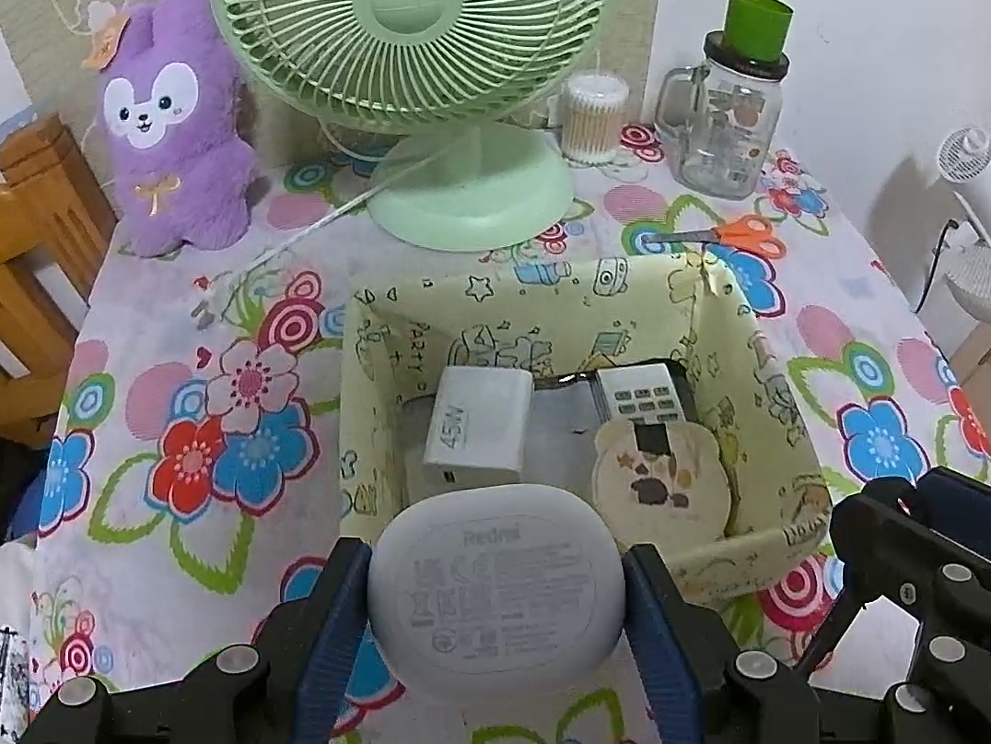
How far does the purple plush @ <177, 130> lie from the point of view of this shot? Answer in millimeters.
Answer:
Roughly 345 millimeters.
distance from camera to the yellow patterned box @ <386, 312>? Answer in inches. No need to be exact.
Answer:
Roughly 11 inches.
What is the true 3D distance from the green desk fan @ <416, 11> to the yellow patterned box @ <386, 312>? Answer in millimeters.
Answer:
Roughly 151 millimeters.
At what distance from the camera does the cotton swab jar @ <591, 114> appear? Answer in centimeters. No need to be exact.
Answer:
Roughly 43 centimeters.
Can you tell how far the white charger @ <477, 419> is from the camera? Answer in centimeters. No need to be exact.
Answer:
Roughly 26 centimeters.
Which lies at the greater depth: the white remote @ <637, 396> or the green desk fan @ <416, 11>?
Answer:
The white remote.
